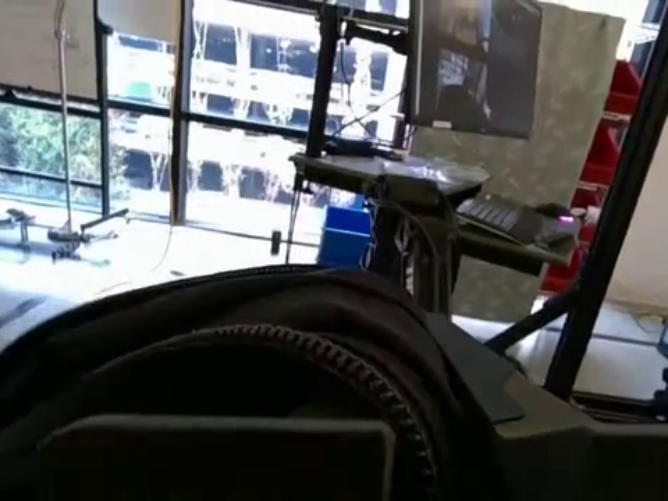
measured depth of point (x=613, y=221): 670 millimeters
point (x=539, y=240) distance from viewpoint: 1106 millimeters
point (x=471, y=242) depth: 1127 millimeters
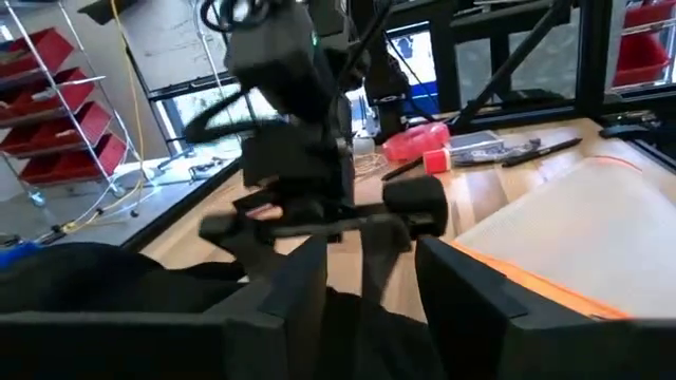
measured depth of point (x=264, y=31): 194 millimeters
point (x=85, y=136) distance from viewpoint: 3511 millimeters
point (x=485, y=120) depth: 712 millimeters
